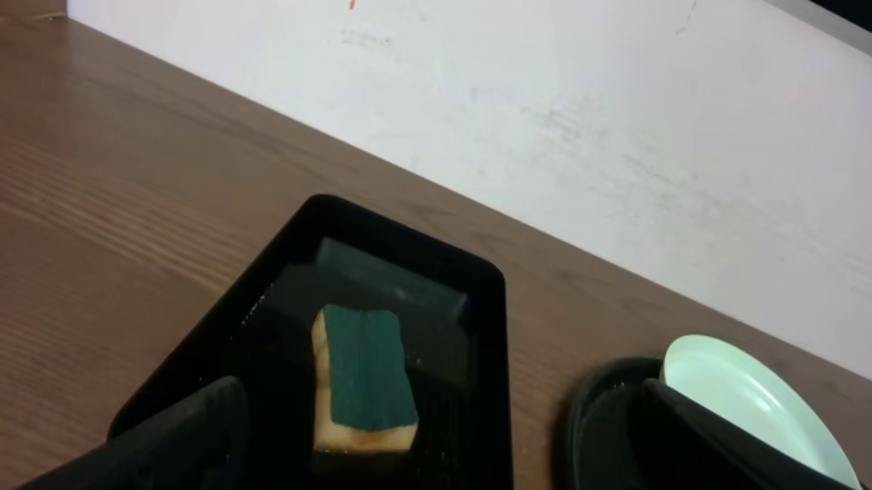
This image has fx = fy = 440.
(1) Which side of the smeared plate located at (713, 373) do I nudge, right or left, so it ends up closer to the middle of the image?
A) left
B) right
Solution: B
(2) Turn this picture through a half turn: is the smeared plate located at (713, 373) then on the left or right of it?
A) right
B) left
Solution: B
